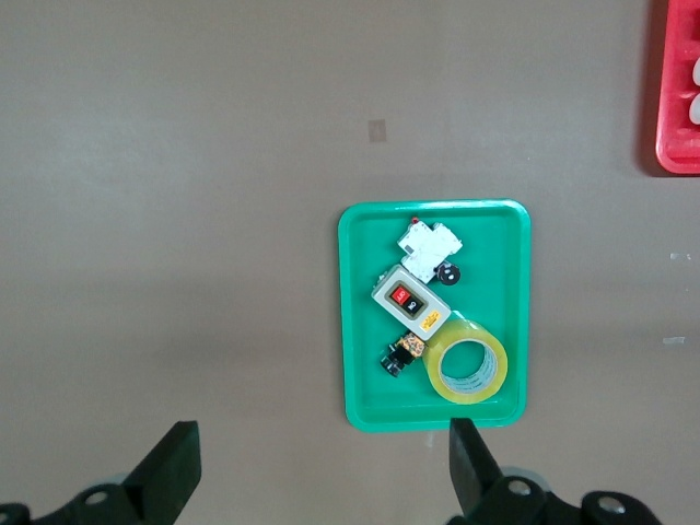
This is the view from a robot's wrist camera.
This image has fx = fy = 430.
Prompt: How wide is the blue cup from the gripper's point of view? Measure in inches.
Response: Not found.

